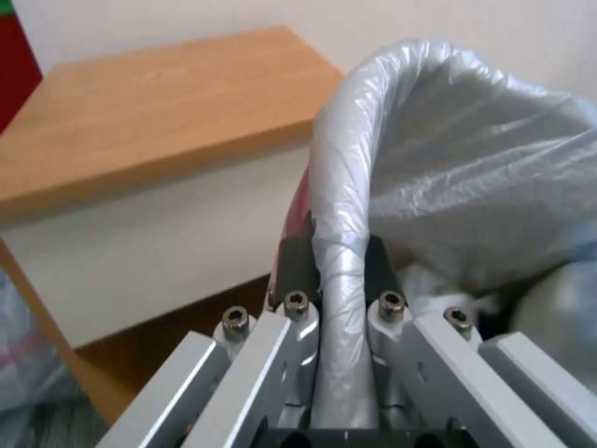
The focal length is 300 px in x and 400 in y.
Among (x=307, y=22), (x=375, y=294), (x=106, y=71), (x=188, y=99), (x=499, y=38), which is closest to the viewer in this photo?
(x=375, y=294)

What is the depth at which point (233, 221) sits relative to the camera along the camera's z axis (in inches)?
13.81

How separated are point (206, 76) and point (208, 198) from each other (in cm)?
17.2

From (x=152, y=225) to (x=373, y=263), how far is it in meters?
0.268

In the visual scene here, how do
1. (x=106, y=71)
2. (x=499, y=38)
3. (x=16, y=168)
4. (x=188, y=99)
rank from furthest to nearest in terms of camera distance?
(x=499, y=38), (x=106, y=71), (x=188, y=99), (x=16, y=168)

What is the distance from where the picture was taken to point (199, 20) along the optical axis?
0.573 meters

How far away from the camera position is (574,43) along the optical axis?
0.985m

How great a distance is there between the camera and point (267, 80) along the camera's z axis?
39.9 cm

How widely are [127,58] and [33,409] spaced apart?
0.488m

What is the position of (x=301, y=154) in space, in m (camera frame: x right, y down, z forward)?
(0.003, -0.058, 0.337)

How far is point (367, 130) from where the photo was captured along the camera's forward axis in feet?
0.400

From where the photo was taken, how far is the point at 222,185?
32.2cm

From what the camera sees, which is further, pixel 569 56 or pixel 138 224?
pixel 569 56

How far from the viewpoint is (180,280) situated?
1.190 feet

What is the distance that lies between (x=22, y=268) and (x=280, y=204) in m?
0.257

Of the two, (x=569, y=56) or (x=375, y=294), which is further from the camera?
(x=569, y=56)

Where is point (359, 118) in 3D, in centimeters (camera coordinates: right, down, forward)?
(2.4, -3.2, 12.3)

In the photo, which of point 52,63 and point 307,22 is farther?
point 307,22

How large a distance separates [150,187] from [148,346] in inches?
16.19

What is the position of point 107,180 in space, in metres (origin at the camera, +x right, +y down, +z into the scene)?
(-0.173, -0.030, 0.273)

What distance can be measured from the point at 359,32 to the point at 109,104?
544 mm

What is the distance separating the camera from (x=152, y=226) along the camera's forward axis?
31.5 cm

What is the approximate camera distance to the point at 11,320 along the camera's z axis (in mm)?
524
